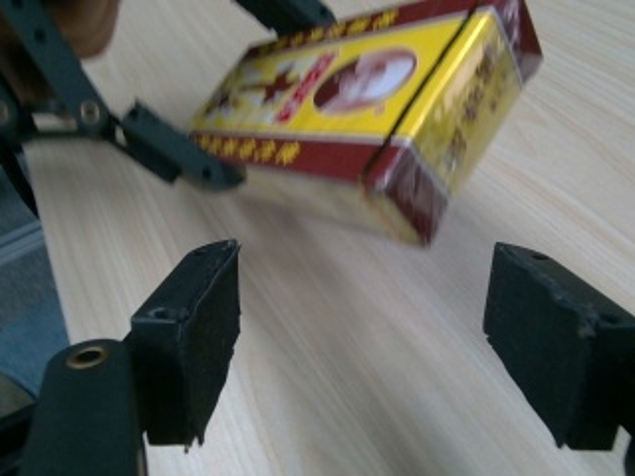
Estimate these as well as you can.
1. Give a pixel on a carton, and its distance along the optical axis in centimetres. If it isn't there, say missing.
x=368, y=110, 10.0 centimetres
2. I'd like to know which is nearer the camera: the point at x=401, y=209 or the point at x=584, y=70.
The point at x=401, y=209 is closest.
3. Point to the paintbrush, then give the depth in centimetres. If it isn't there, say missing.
missing
